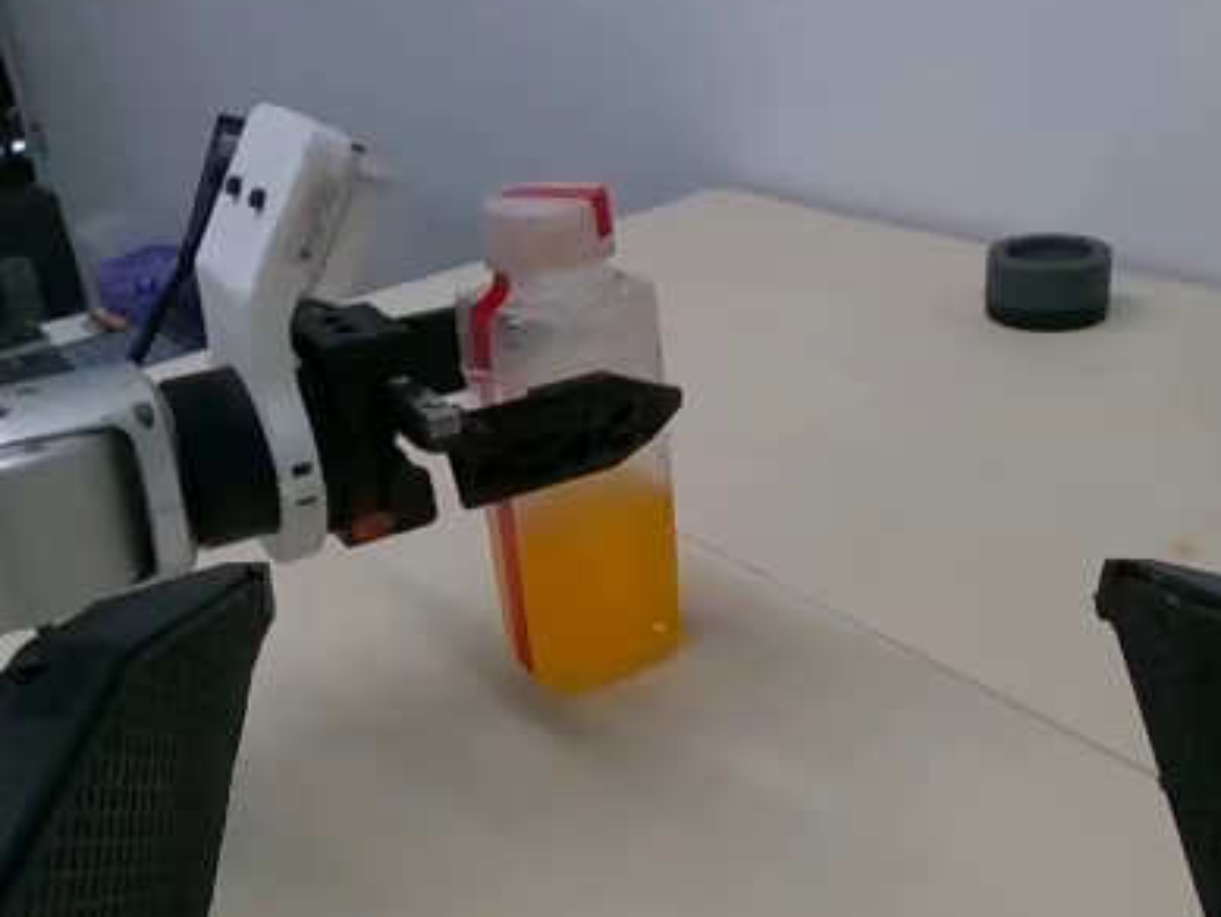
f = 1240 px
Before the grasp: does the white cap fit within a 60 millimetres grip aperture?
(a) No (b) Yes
(b)
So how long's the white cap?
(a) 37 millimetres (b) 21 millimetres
(a)
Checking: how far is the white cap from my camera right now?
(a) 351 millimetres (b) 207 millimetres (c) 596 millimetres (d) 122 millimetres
(a)
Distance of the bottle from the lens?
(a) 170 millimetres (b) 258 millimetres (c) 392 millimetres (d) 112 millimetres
(c)
